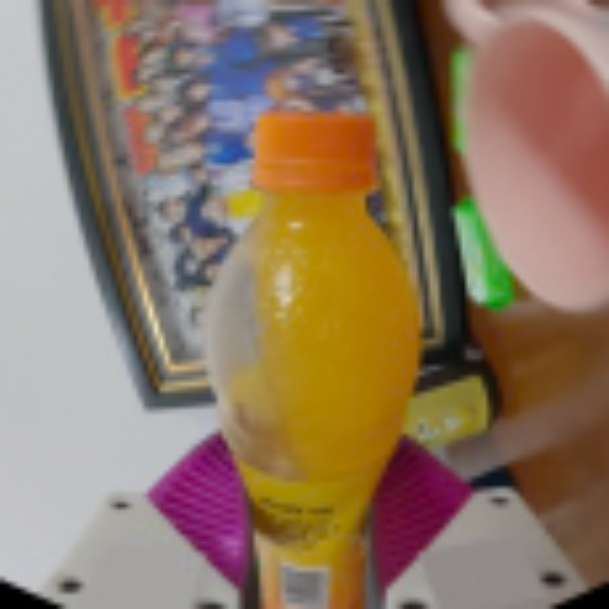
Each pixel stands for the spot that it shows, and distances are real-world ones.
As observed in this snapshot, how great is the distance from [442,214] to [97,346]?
41.3 cm

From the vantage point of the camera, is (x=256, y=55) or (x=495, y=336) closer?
(x=256, y=55)

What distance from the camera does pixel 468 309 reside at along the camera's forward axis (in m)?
0.436

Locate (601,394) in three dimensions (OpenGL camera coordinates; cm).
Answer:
(19.1, -6.5, -25.1)

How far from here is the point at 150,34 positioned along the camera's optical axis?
14.09 inches

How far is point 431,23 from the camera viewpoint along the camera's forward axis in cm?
32.9

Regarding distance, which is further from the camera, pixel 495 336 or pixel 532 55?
pixel 495 336

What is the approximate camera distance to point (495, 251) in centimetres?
33.0

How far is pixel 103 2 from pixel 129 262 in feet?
0.868

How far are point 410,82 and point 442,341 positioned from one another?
0.824 feet

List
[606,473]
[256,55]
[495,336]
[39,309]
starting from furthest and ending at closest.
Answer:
[39,309]
[495,336]
[256,55]
[606,473]

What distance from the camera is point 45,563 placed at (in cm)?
66.0

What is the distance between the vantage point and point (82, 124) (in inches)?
15.03

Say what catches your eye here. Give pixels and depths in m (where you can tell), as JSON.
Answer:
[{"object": "orange drink bottle", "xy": [315, 320]}, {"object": "orange cap", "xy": [315, 150]}, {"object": "pink cup", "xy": [595, 135], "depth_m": 0.151}]

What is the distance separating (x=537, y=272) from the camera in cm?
14.2

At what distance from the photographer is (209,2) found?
0.344 m

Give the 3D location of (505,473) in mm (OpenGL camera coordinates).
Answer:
(202, -178, -418)

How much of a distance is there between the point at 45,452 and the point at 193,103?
52.0 centimetres
